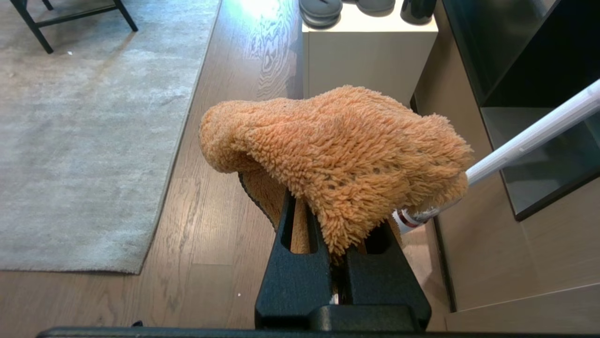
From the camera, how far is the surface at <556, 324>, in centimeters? About 46.9 centimeters.
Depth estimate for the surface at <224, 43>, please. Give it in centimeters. 144.7 centimeters or so.
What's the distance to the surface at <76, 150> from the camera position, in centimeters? About 114.5 centimeters from the camera.
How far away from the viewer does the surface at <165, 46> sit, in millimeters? 1441 millimeters.
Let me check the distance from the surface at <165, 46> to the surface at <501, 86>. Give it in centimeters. Straight line: 141.0 centimeters.
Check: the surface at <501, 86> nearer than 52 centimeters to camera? no
